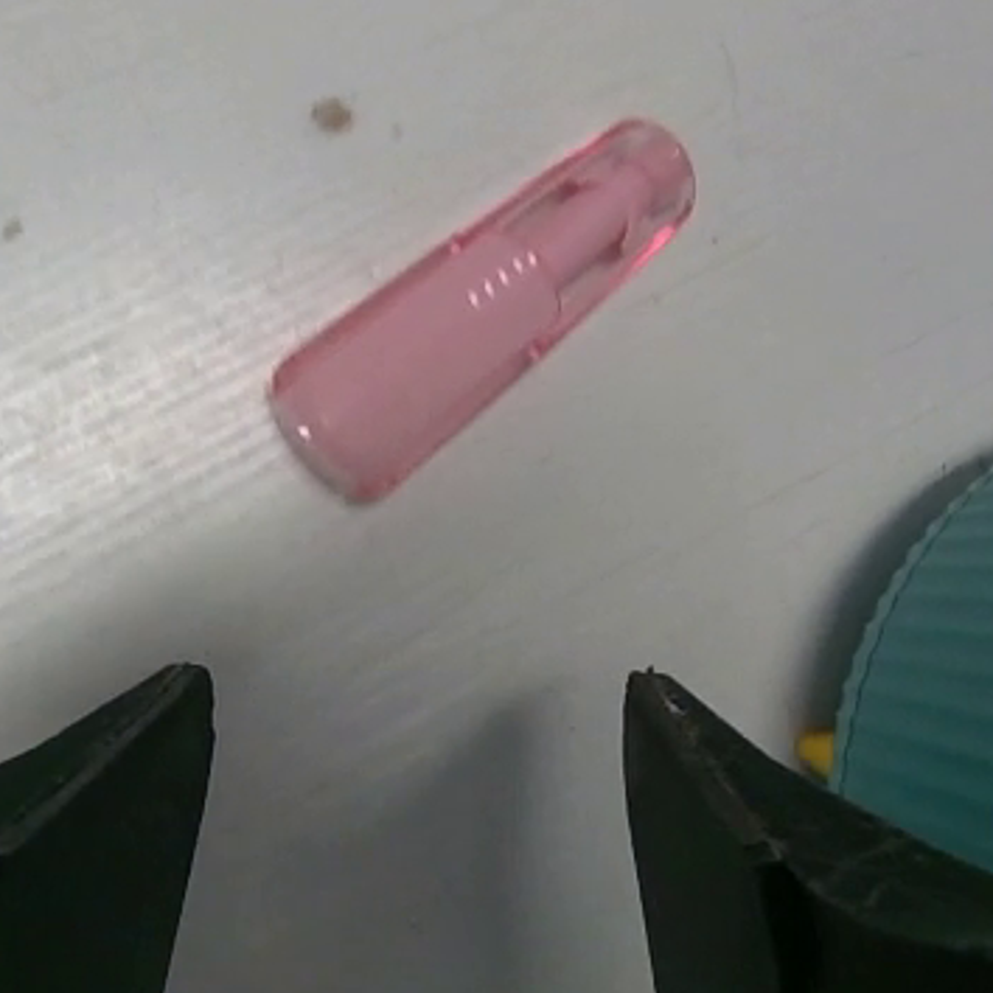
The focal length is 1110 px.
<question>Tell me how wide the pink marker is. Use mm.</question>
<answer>Best guess: 24 millimetres.</answer>
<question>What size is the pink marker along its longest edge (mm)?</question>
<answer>It comes to about 87 millimetres.</answer>
